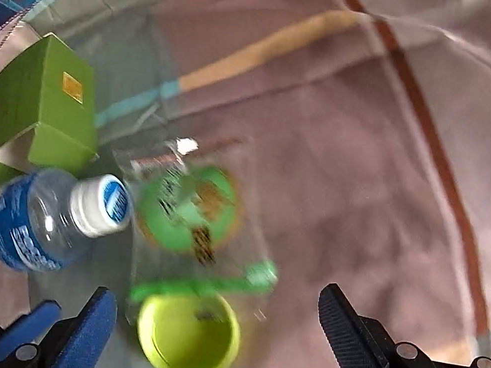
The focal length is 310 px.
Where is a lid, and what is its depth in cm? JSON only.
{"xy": [101, 200], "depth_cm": 14.9}
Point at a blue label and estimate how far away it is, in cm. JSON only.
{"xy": [10, 231], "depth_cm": 14.5}
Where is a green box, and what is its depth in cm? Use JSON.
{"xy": [37, 108], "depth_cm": 15.9}
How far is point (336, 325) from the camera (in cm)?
9.5
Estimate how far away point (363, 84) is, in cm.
15.3
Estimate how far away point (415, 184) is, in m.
0.138
